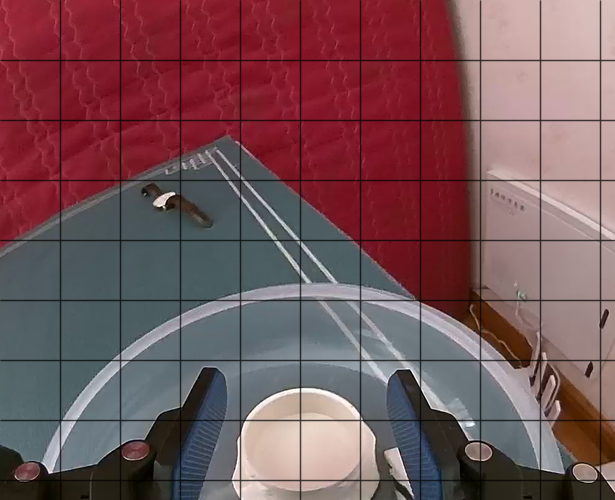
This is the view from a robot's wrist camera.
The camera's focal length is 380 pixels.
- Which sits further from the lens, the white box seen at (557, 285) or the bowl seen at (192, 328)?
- The white box
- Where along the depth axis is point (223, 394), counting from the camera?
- 117 millimeters
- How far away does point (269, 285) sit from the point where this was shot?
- 270 millimeters
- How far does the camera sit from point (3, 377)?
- 241 millimeters
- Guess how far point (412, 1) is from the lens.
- 594 millimeters
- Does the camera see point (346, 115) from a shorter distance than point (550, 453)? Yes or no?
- No
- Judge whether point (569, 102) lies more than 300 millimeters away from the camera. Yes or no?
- Yes
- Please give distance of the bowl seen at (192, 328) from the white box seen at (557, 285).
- 767 millimeters
